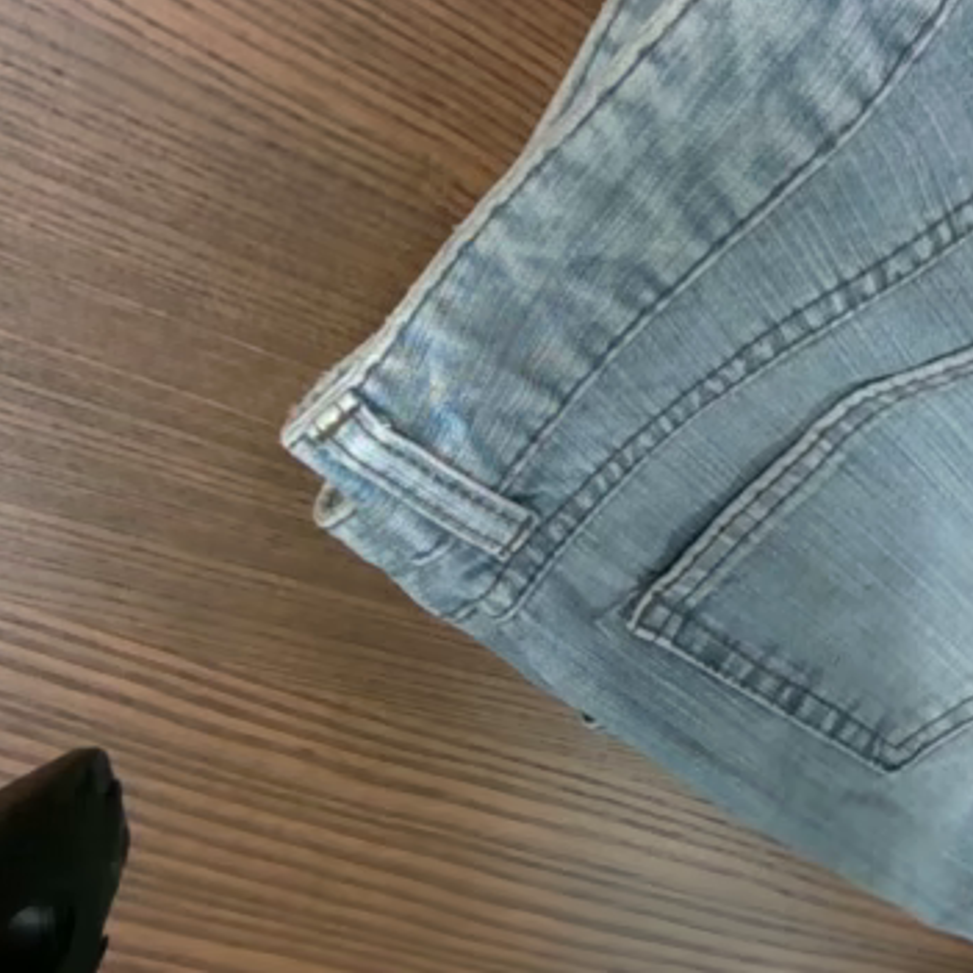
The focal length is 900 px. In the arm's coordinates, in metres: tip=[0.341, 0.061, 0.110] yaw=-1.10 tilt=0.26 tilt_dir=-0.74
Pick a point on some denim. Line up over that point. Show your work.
Denim: at (885, 414)
Spot straight below the gripper: (452, 499)
Offset right in the picture ≈ 0.101 m
Offset up in the picture ≈ 0.007 m
Picture right, in the arm's axes = (cos(yaw), sin(yaw)) = (cos(-1.10), sin(-1.10)) = (0.454, -0.891)
Picture up, in the arm's axes = (-sin(yaw), cos(yaw)) = (0.891, 0.454)
Move = offset right × picture right + offset up × picture up = 0.101 × (0.454, -0.891) + 0.007 × (0.891, 0.454) = (0.052, -0.087) m
New position = tip + move = (0.341, 0.061) + (0.052, -0.087) = (0.393, -0.026) m
Distance to move = √(0.052² + (-0.087)²) = 0.101 m
Lined up to begin with (within 0.02 m)? 0.101 ≥ 0.02, so no
